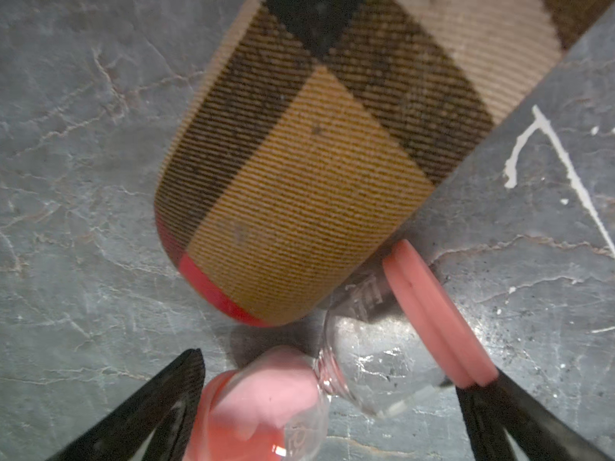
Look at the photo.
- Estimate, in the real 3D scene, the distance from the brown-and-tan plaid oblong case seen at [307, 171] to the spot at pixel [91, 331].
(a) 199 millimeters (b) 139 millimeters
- b
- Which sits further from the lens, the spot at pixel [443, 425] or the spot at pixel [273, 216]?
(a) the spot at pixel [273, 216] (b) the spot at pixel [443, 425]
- b
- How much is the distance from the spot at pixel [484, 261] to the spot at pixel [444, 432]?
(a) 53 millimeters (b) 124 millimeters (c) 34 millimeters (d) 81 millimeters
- d
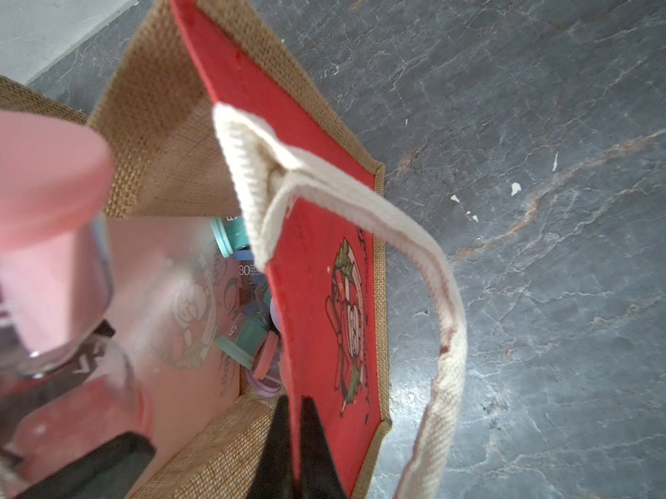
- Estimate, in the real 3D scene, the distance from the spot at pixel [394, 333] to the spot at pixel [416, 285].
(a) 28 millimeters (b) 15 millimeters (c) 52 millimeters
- c
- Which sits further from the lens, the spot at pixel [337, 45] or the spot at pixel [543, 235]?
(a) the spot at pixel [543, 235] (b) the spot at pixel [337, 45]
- b
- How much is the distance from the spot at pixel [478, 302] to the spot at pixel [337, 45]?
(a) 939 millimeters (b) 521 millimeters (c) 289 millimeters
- c
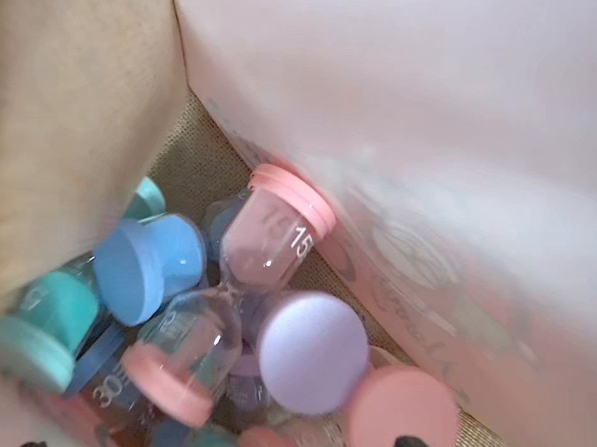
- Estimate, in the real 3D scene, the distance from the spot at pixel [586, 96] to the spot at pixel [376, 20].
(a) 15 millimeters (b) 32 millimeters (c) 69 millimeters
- b
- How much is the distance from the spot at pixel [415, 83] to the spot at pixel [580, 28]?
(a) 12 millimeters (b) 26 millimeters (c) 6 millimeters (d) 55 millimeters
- b
